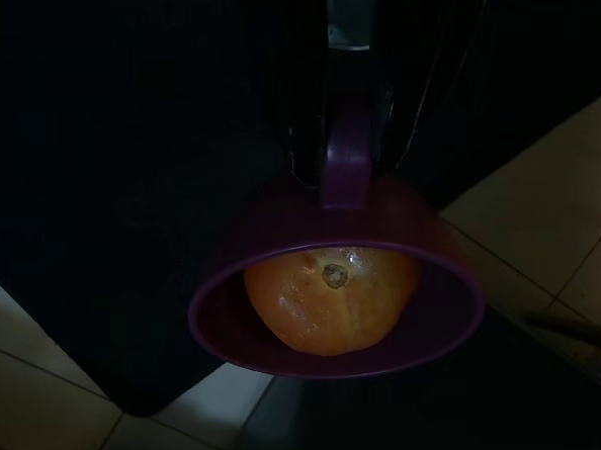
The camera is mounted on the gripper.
**What's the distance from my viewpoint to the spot at (281, 84)?
A. 3.3 centimetres
B. 1.6 centimetres
C. 0.8 centimetres
D. 6.7 centimetres**
D. 6.7 centimetres

**Taking 21 centimetres as the threshold, is the orange located at (330, 299) beyond it from the camera?
A. No
B. Yes**
A. No

**camera to the spot at (313, 229) distance pls
A. 19.6 centimetres
B. 10.1 centimetres**
B. 10.1 centimetres

**How far is the spot at (336, 254) from where the picture was taken?
A. 6.3 centimetres
B. 13.4 centimetres**
B. 13.4 centimetres

**What depth would a depth sensor at the camera report for the spot at (458, 223)?
A. 34.1 centimetres
B. 9.2 centimetres
C. 17.8 centimetres
D. 65.5 centimetres**
D. 65.5 centimetres

**From where this photo was taken, how far away is the spot at (287, 228)?
A. 21.8 centimetres
B. 47.3 centimetres
C. 102.6 centimetres
D. 10.1 centimetres**
D. 10.1 centimetres

**Distance of the spot at (265, 254) from the lens?
A. 19.0 centimetres
B. 5.0 centimetres
C. 9.7 centimetres
D. 37.3 centimetres**
C. 9.7 centimetres

